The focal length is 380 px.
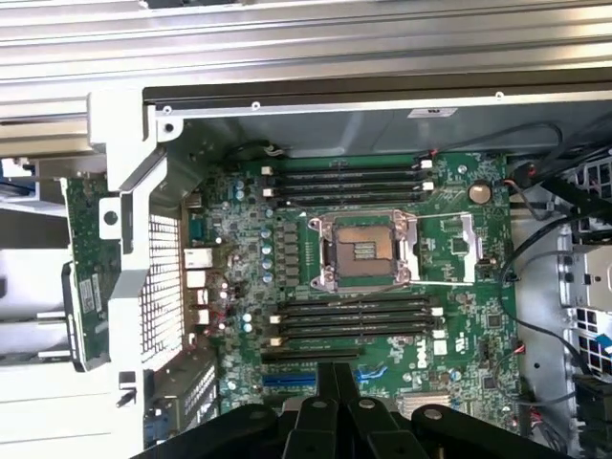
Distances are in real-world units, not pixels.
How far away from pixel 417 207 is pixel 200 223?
0.678 ft

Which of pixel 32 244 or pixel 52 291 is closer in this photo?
pixel 32 244

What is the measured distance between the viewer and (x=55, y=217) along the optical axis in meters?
0.33

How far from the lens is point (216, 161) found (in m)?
0.35

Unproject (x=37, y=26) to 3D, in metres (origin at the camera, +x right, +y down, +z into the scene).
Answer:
(-0.278, -0.216, 0.387)

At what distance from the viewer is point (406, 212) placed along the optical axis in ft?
1.18

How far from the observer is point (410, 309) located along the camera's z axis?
0.35 metres

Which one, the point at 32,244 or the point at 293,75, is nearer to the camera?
the point at 32,244

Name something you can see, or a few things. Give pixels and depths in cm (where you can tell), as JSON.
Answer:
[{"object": "motherboard", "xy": [459, 259]}, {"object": "ram", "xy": [349, 177], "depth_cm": 36.0}]

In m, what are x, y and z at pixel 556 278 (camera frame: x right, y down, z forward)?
(0.247, 0.044, 0.367)

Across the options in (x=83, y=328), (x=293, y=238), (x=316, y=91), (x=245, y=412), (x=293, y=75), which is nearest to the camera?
(x=245, y=412)

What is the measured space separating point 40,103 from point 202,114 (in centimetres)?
28.4

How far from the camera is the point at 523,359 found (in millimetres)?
365

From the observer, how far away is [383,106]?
0.696 feet

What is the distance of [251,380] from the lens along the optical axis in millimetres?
355

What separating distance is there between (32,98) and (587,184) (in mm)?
550

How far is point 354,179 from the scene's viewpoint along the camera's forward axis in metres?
0.36

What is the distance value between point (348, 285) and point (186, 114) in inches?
8.48
